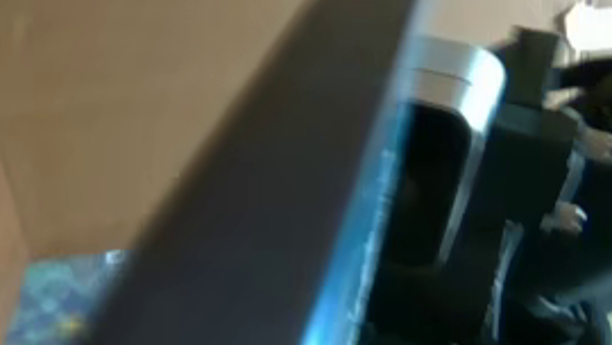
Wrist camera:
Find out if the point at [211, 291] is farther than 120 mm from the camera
No.
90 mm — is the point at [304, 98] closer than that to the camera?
Yes.
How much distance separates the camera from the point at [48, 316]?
Roughly 98.8 cm.
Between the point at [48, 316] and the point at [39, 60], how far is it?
Roughly 36.7 cm.
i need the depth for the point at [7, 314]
Roughly 80.8 cm.
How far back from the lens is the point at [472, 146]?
Roughly 14.1 cm.
